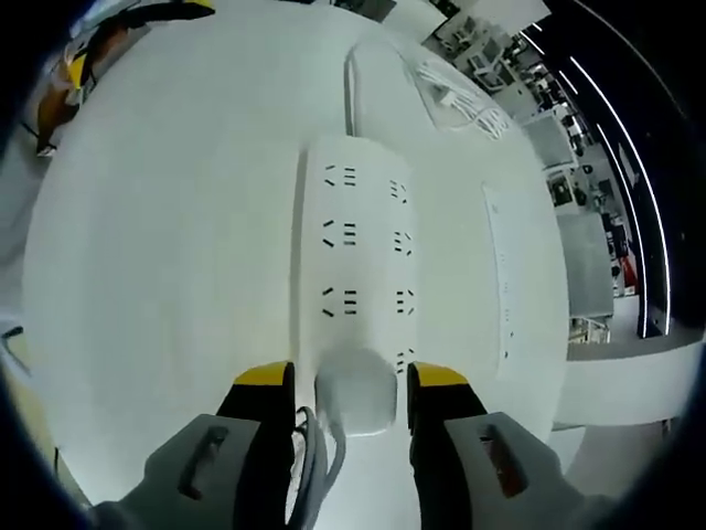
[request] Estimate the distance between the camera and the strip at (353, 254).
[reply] 15.1 cm
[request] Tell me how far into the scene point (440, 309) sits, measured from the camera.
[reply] 22.2 cm
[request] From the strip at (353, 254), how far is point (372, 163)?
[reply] 7.8 cm
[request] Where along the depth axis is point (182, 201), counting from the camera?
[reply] 13.7 cm
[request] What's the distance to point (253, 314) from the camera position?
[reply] 15.3 cm
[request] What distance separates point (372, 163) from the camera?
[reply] 17.4 cm
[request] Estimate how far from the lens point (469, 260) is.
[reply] 25.6 cm
